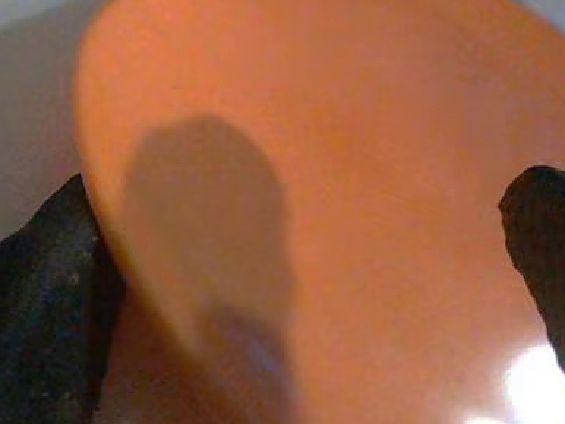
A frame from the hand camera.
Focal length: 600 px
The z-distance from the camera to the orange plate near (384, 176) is fourteen centimetres.
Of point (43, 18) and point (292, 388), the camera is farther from point (43, 18).
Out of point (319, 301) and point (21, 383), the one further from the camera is point (319, 301).
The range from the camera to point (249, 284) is ten centimetres.
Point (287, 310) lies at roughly ten centimetres from the camera.
